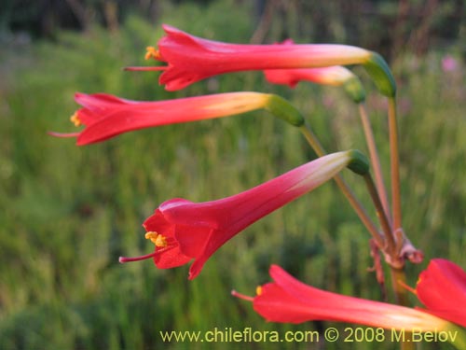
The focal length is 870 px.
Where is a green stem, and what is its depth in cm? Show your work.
Location: (394, 165)
Edge pixels: (391, 97), (397, 230)
Size in pixels = sqrt((397 - 391)**2 + (230 - 97)**2) = 133 px
True size ~ 3.2 cm
Distance from the camera = focal length * true size / size in pixels = 870 * 3.2 / 133 = 20.9 cm
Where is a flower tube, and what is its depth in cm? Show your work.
Location: (253, 57)
Edge pixels: (127, 68), (386, 64)
Size in pixels = sqrt((386 - 127)**2 + (68 - 64)**2) = 259 px
True size ~ 6.1 cm
Distance from the camera = focal length * true size / size in pixels = 870 * 6.1 / 259 = 20.5 cm
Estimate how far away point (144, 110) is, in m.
0.21
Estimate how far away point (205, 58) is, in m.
0.20
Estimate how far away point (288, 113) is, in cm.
20.8
